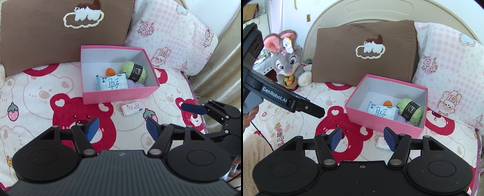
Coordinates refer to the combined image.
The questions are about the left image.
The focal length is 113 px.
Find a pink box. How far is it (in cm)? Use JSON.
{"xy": [120, 94], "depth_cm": 39.3}
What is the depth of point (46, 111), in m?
0.34
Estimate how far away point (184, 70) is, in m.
0.67
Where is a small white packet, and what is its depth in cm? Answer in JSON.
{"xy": [131, 108], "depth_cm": 44.1}
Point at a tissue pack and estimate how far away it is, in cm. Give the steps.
Position in the image: (112, 83)
Edges: (96, 83), (127, 80)
Size in the image = √((127 − 96)² + (83 − 80)²) = 31 px
Actual size ≈ 11.9 cm
Depth = focal length × actual size ÷ size in the image = 113 × 11.9 ÷ 31 = 43.4 cm
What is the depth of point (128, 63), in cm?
46.6
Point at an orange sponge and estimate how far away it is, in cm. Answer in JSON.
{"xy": [110, 71], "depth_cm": 47.0}
